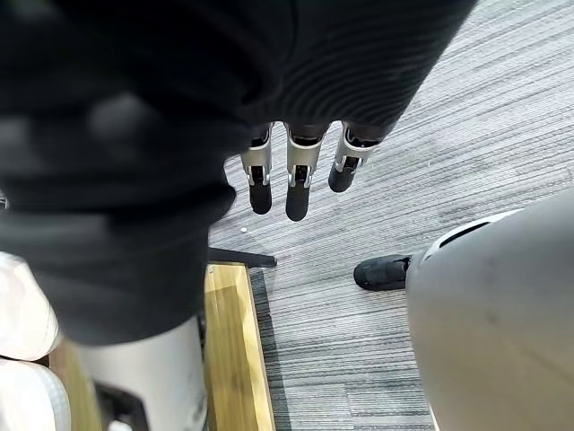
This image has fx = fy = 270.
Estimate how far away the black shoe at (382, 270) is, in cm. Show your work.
Real size ≈ 6.3 cm
Endpoints: (382, 257), (382, 290)
Apparent size = 290 - 257 = 33 px
Distance = focal length * real size / apparent size = 270 * 6.3 / 33 = 51.5 cm
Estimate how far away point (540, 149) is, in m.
0.45
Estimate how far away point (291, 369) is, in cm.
59.2
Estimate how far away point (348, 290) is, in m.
0.56
